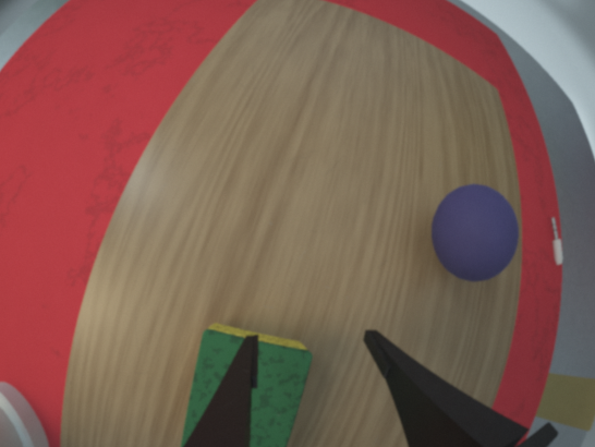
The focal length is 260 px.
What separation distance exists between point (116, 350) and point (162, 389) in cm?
4.1

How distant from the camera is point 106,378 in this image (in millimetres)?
116

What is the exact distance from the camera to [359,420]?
0.453ft

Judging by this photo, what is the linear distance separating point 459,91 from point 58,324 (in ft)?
1.52

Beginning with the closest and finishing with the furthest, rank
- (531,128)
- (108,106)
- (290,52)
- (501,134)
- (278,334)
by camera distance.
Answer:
(278,334) < (108,106) < (290,52) < (501,134) < (531,128)

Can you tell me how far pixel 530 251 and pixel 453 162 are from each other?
0.476 feet

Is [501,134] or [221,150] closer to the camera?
[221,150]

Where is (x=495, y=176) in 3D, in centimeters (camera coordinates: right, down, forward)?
(21.5, -5.5, 22.1)

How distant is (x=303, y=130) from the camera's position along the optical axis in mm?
188

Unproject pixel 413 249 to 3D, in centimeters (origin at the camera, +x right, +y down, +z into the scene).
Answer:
(8.6, 1.7, 17.8)

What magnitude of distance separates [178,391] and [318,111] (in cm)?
22.7

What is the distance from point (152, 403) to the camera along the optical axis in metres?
0.12

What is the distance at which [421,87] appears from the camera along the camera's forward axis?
9.19 inches

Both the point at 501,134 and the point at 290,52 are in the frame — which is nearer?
the point at 290,52

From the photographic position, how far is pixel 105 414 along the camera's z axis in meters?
0.11

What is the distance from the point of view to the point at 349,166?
0.19 metres

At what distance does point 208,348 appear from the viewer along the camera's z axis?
4.26 inches
